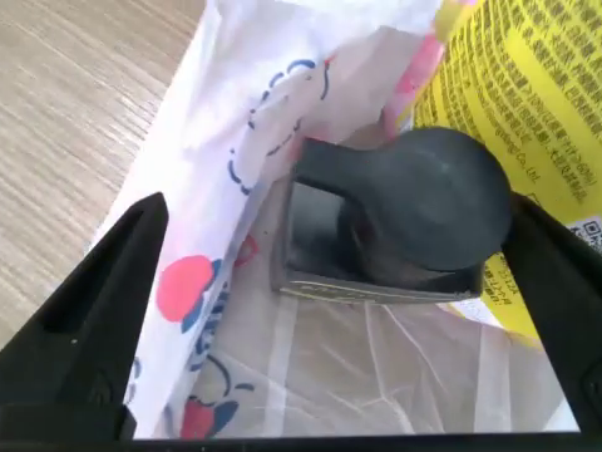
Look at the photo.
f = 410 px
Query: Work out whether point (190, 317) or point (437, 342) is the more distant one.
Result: Of point (190, 317) and point (437, 342), the one farther from the camera is point (437, 342).
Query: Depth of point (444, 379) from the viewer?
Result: The estimated depth of point (444, 379) from the camera is 8.2 inches.
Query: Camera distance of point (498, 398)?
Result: Relative to the camera, point (498, 398) sits at a depth of 8.1 inches.
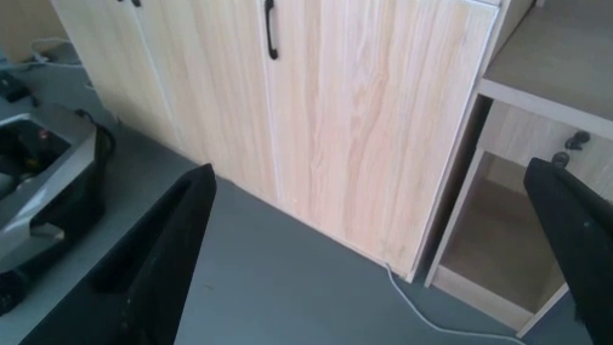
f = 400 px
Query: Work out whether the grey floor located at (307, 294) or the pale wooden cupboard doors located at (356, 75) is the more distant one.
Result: Of the grey floor located at (307, 294) and the pale wooden cupboard doors located at (356, 75), the one farther from the camera is the grey floor.
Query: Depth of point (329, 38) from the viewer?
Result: The estimated depth of point (329, 38) from the camera is 27.0 inches.
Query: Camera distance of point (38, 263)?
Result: Relative to the camera, point (38, 263) sits at a depth of 40.4 inches.
